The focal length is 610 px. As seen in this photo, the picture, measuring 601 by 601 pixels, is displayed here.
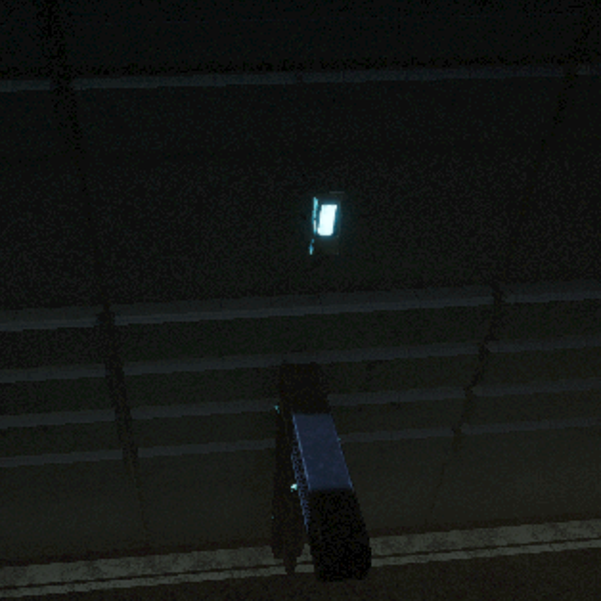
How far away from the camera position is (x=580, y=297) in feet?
32.9

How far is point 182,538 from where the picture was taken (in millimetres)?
12023

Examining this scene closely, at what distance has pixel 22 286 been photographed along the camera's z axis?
8.46 metres

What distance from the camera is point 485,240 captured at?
9392 millimetres

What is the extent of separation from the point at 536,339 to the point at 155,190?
21.6ft

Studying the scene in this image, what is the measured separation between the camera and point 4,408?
365 inches

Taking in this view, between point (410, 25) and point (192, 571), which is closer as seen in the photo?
point (410, 25)

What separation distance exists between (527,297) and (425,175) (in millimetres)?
2716

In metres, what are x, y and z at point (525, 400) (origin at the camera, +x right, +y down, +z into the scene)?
(3.94, 1.83, 11.06)

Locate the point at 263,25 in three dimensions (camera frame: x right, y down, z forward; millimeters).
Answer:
(-443, -2915, 7185)

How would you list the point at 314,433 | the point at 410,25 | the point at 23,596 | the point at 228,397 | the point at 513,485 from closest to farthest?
1. the point at 410,25
2. the point at 314,433
3. the point at 228,397
4. the point at 23,596
5. the point at 513,485

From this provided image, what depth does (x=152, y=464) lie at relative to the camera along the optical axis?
1044 centimetres

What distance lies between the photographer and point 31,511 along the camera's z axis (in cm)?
1090

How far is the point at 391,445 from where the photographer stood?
11142 mm

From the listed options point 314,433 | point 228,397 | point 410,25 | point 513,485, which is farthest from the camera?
point 513,485

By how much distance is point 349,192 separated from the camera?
861 centimetres

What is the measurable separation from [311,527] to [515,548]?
7163mm

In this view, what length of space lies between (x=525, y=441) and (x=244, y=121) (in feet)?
26.0

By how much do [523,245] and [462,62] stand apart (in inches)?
116

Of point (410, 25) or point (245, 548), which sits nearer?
point (410, 25)

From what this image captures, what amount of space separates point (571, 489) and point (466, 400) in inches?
157

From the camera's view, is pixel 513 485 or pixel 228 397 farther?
pixel 513 485

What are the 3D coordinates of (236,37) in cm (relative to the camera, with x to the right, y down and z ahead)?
(-74, -281, 719)
